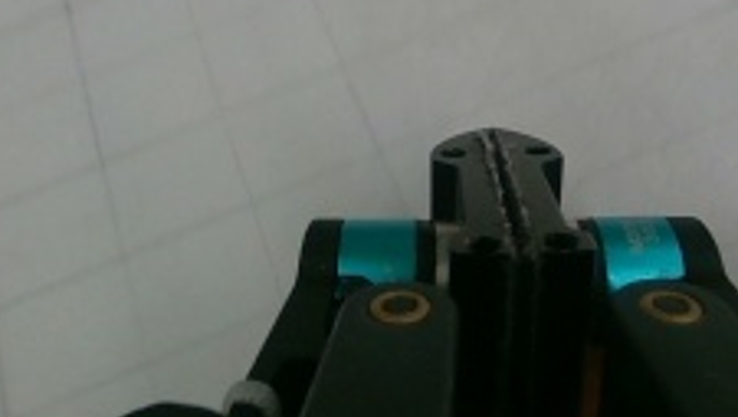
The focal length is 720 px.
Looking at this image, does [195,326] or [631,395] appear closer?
[631,395]

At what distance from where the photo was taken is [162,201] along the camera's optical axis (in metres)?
0.129

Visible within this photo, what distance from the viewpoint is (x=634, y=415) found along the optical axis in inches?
2.60

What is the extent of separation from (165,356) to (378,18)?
7.2 cm

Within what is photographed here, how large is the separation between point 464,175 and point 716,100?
0.189ft

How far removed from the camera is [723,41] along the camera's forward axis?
122 millimetres

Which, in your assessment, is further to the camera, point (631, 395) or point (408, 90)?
point (408, 90)

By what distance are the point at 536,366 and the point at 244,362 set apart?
5.4 centimetres

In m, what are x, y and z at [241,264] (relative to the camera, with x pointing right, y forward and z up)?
(-0.021, 0.122, -0.009)

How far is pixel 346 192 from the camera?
12.4 centimetres

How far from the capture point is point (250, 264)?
122 millimetres

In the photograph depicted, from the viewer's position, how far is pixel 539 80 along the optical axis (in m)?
0.125

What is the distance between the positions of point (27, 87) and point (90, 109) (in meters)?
0.015

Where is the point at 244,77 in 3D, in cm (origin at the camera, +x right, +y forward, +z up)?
(-2.3, 13.6, 2.5)

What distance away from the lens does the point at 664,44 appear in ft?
0.406

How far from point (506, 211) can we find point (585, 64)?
54 mm

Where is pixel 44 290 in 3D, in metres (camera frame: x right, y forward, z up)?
(-0.055, 0.127, -0.014)

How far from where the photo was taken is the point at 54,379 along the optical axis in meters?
0.121

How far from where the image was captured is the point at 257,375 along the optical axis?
0.073 meters

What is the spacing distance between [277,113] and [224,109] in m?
0.010
